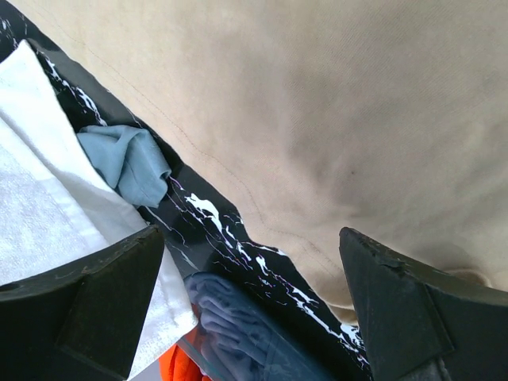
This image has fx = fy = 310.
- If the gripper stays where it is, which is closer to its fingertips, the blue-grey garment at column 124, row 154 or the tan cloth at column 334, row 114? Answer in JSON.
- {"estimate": "tan cloth"}
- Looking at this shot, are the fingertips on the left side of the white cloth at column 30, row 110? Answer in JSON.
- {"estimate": false}
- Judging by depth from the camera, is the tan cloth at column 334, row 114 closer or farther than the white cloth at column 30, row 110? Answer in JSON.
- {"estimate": "closer"}
